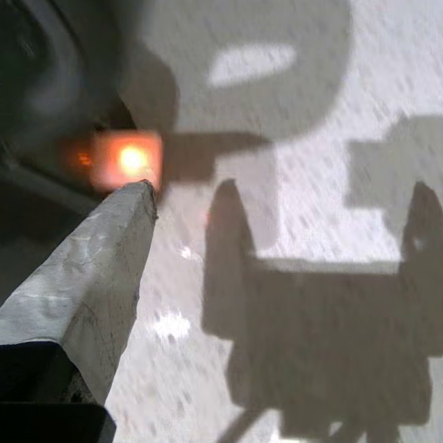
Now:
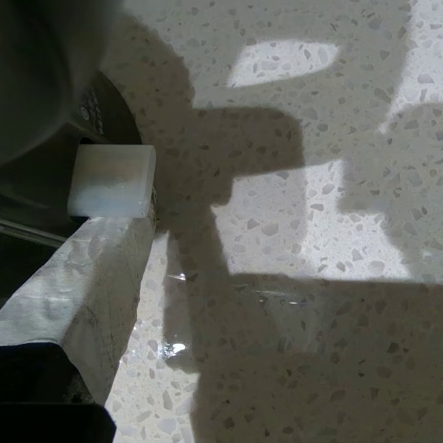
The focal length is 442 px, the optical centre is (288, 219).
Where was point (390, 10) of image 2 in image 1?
[336, 19]
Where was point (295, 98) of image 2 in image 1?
[265, 94]
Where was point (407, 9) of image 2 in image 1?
[349, 17]
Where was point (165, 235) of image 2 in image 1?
[164, 212]
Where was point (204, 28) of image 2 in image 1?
[185, 39]
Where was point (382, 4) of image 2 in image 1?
[330, 14]
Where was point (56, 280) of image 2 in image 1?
on the gripper
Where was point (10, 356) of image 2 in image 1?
on the gripper
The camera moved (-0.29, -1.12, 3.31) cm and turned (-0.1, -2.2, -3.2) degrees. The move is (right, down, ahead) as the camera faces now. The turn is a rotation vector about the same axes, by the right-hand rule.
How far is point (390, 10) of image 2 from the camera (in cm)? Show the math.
Match in image 1: (336, 19)
Lens distortion: small
Corrected for the turn = (336, 19) rotated by (0.1, 2.2, 3.2) degrees = (364, 20)
Shift in x = 364 − 390 = -26 px
Pixels from centre = 364 − 288 = 76 px
Depth = (focal length × move right − pixels from centre × move ahead) / shift = (442 × (-0.29) − 76 × 3.31) / (-26) = (-128.18 − 251.56) / (-26) = -379.74 / (-26) = 14.6 cm
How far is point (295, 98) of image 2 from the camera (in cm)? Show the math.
Match in image 1: (265, 94)
Lens distortion: small
Corrected for the turn = (265, 94) rotated by (0.1, 2.2, 3.2) degrees = (289, 93)
Shift in x = 289 − 295 = -6 px, too small to triangulate
Depth by eye ≈ 14.3 cm
